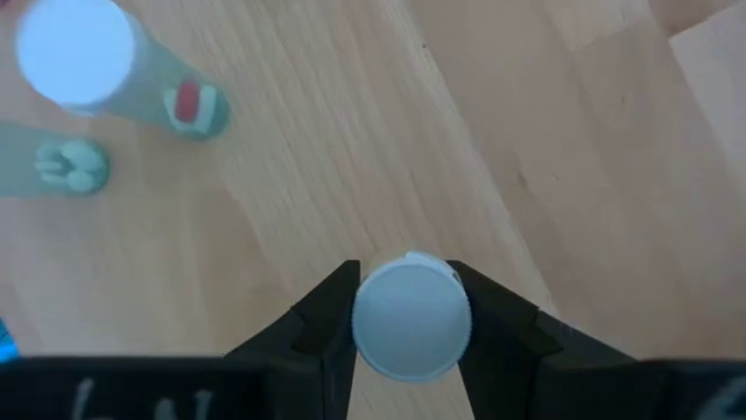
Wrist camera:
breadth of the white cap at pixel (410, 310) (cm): 2.6
